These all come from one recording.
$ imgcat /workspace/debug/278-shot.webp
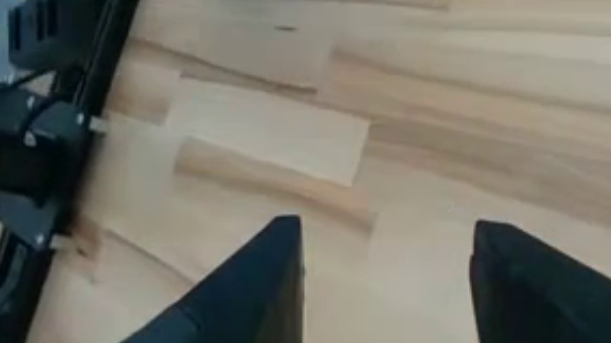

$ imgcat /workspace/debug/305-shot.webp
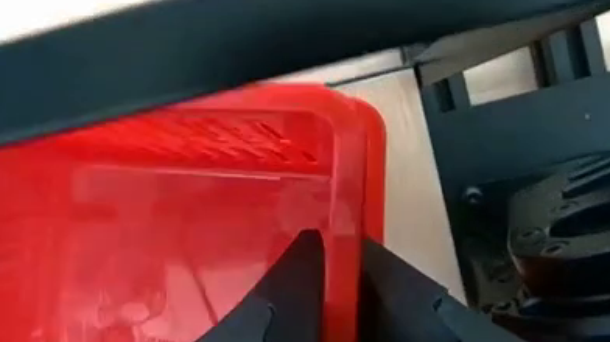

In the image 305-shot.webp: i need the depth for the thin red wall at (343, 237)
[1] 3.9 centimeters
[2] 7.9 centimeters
[2]
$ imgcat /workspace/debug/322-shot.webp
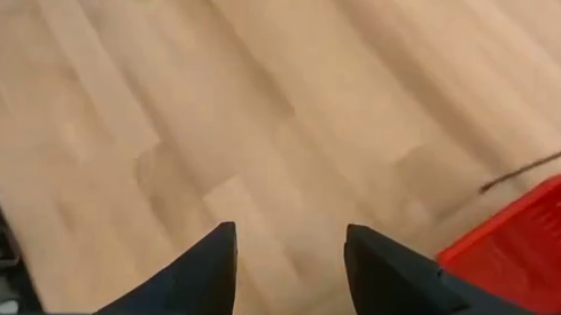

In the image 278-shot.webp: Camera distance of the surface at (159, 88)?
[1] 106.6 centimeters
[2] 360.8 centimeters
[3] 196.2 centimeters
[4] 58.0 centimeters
[4]
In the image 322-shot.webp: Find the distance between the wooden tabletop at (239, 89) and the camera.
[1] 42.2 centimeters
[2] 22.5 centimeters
[1]
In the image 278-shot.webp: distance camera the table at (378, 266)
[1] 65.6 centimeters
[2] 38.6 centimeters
[2]
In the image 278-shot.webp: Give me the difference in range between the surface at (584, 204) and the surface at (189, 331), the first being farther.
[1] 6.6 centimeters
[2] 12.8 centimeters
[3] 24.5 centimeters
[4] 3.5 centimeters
[3]
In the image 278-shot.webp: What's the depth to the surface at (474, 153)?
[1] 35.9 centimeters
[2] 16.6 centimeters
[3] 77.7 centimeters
[1]
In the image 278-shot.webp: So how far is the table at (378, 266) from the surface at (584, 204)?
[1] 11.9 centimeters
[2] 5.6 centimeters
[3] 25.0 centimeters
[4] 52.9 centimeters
[1]
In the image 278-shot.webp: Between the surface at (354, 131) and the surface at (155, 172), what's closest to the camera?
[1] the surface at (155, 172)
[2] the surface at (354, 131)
[2]
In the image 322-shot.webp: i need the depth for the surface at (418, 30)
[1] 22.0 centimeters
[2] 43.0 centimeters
[2]
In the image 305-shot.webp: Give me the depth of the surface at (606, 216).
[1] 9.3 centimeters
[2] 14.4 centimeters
[1]
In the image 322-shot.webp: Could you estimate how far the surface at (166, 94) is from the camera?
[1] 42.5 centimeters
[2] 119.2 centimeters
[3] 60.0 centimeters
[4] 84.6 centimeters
[1]
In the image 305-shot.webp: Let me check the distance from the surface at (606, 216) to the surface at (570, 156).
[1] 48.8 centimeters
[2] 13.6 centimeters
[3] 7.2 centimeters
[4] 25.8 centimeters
[2]
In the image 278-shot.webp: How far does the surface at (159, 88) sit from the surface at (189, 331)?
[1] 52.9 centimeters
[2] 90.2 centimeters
[1]
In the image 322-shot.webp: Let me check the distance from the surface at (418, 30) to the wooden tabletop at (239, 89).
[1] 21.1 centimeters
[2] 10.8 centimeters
[1]
